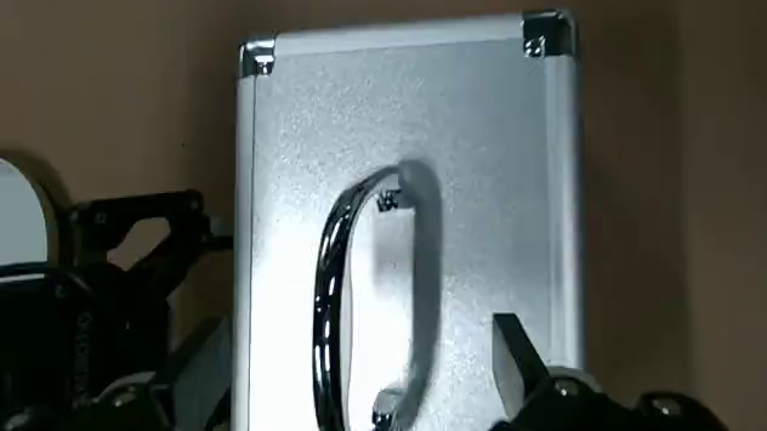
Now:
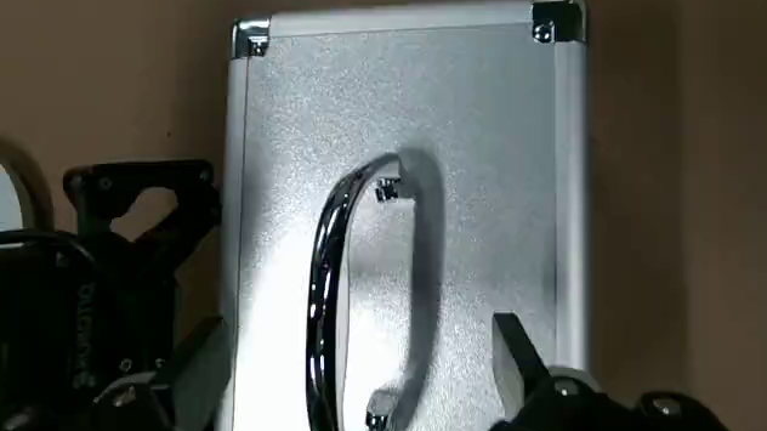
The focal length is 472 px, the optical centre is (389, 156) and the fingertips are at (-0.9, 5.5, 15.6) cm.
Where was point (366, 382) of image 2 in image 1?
[372, 383]
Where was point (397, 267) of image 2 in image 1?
[399, 274]
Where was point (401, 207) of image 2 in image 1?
[401, 216]
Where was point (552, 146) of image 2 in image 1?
[545, 156]
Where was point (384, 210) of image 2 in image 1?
[385, 220]
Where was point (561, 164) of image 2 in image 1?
[553, 173]
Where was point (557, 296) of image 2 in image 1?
[552, 298]
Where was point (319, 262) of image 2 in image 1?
[323, 271]
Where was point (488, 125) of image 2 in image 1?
[483, 137]
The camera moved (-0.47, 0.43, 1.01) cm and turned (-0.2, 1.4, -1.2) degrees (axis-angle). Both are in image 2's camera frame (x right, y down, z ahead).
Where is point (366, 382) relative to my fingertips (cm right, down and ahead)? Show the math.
Match in image 1: (372, 383)
Lens distortion: small
Without the rotation = (372, 383) rotated by (0.2, -1.4, 1.2) degrees = (356, 381)
Shift in x = 356 - 366 = -10 px
Pixels from centre = 356 - 389 = -33 px
Depth = (focal length * move right - pixels from centre * move ahead) / shift = (472 * (-0.47) - (-33) * 1.01) / (-10) = (-221.84 - (-33.33)) / (-10) = -188.51 / (-10) = 18.9 cm
Right of the camera = (x - centre x) * depth / focal length = (366 - 389) * 18.9 / 472 = -0.9 cm
Down from the camera = (y - centre y) * depth / focal length = (382 - 156) * 18.9 / 472 = 9.0 cm
Offset = (right, down, depth) - fingertips = (-0.9, 9.0, 18.9) - (-0.9, 5.5, 15.6) = (0.0, 3.5, 3.3) cm
Between the fingers? no
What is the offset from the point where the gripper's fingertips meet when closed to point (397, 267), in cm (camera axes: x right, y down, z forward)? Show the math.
Match in image 1: (399, 274)
Lens distortion: small
Without the rotation = (399, 274) rotated by (0.2, -1.4, 1.2) degrees = (385, 272)
Shift in x = 385 - 397 = -12 px
Pixels from centre = 385 - 389 = -4 px
Depth = (focal length * move right - pixels from centre * move ahead) / shift = (472 * (-0.47) - (-4) * 1.01) / (-12) = (-221.84 - (-4.04)) / (-12) = -217.8 / (-12) = 18.2 cm
Right of the camera = (x - centre x) * depth / focal length = (397 - 389) * 18.2 / 472 = 0.3 cm
Down from the camera = (y - centre y) * depth / focal length = (267 - 156) * 18.2 / 472 = 4.3 cm
Offset = (right, down, depth) - fingertips = (0.3, 4.3, 18.2) - (-0.9, 5.5, 15.6) = (1.2, -1.2, 2.6) cm
Between the fingers? no
